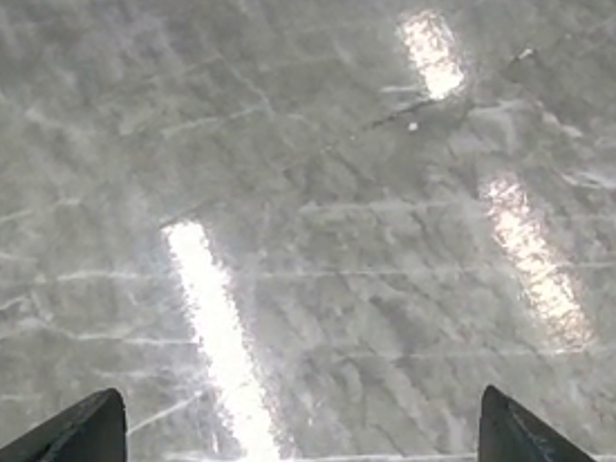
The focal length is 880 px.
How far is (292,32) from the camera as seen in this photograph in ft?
1.349

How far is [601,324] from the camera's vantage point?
33.5 centimetres

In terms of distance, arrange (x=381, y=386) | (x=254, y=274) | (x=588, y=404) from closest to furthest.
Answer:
(x=588, y=404)
(x=381, y=386)
(x=254, y=274)

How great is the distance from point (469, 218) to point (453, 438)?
9.0cm

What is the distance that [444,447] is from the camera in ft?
1.101

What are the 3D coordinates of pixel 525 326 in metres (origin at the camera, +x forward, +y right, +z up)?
(0.342, 0.085, -0.038)

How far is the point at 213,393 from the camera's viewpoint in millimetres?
367

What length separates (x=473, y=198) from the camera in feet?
1.194

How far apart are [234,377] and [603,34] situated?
8.29 inches

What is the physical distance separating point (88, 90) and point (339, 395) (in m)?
0.194

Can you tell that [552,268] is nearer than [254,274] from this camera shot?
Yes

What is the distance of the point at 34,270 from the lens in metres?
0.408

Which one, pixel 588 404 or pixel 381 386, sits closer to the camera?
pixel 588 404

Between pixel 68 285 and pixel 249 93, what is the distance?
0.120m

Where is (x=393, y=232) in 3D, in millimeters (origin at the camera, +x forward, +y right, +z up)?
(368, 36, -1)

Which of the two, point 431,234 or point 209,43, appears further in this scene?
point 209,43

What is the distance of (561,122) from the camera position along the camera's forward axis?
1.197 ft

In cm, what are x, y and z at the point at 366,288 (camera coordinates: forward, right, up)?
(36.4, 2.4, -2.4)

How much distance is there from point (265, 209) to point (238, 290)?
0.122 feet

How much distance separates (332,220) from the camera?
1.237ft

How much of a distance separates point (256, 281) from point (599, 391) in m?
0.147

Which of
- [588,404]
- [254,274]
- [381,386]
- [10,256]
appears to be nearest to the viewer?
[588,404]

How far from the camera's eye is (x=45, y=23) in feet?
1.477
